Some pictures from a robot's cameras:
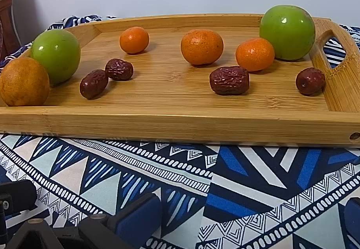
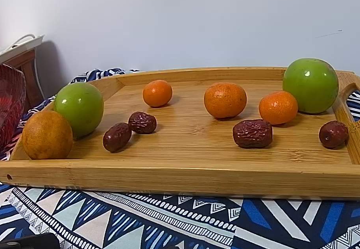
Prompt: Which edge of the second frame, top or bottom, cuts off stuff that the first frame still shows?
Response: bottom

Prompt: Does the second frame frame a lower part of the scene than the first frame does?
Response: no

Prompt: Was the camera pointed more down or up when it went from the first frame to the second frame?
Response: up

